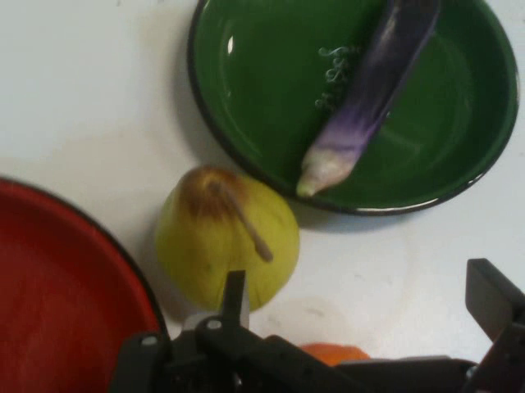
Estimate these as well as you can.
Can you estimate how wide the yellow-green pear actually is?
roughly 7.4cm
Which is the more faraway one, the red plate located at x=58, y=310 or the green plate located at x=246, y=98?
The green plate is the farther one.
